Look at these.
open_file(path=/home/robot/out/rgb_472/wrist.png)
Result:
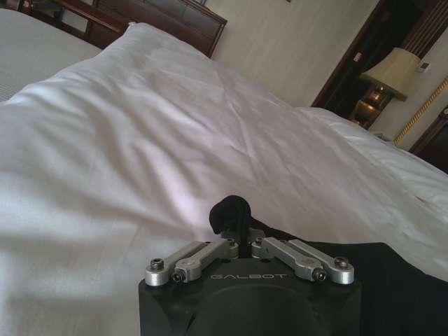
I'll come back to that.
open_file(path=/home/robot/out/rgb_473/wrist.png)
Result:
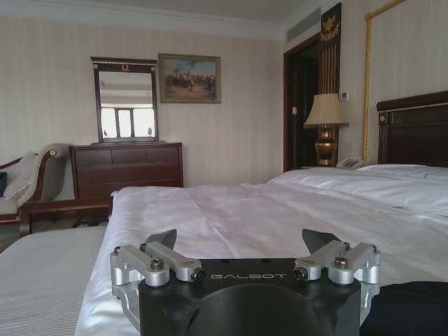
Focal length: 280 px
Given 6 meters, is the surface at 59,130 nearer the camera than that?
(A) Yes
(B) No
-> A
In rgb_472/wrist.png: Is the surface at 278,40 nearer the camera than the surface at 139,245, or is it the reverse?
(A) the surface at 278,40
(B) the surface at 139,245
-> B
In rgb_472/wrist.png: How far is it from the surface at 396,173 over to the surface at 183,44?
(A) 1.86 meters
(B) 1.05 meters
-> B
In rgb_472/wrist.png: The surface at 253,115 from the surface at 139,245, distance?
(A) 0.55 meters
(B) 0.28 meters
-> A
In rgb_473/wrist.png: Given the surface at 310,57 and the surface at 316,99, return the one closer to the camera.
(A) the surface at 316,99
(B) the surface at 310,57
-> A
